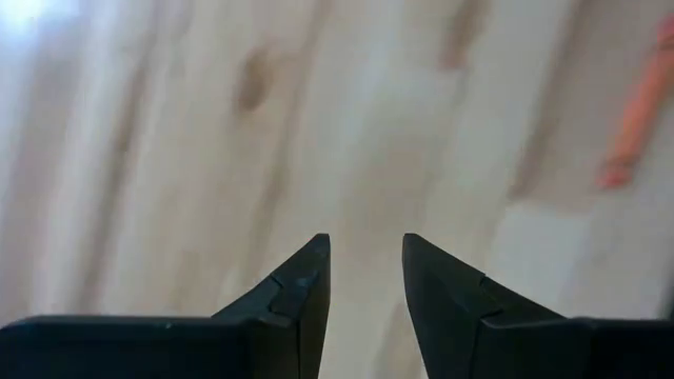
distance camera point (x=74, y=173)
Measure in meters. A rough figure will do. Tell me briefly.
The depth is 0.21 m.

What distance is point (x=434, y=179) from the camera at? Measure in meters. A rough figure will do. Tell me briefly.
Estimated at 0.19 m.

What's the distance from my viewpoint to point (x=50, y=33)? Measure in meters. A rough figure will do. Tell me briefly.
Its depth is about 0.21 m.

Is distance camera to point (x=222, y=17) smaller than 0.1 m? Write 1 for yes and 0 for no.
0

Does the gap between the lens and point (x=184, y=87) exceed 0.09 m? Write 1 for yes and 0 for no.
1

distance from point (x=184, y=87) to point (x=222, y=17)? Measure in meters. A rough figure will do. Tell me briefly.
About 0.05 m apart.

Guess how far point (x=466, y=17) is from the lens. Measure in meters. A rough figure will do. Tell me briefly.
Close to 0.18 m.

